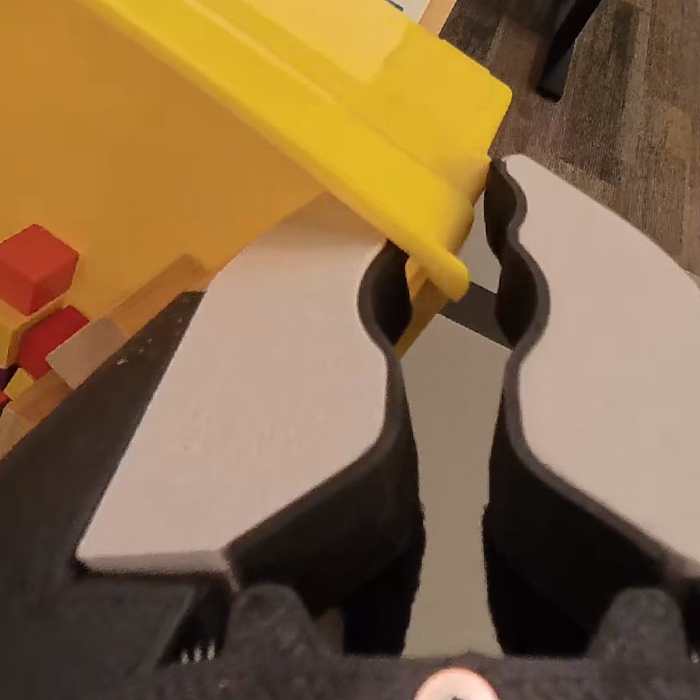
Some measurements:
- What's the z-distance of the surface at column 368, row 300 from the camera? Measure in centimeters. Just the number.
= 9.4
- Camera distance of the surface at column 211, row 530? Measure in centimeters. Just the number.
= 7.1
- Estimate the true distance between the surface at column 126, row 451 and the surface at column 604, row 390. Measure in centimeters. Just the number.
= 5.0
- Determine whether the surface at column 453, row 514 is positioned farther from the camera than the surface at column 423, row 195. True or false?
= true
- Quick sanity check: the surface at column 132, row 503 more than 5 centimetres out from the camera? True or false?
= true
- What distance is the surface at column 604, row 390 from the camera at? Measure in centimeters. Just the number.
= 7.8
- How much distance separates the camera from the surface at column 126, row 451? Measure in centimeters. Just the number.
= 7.9
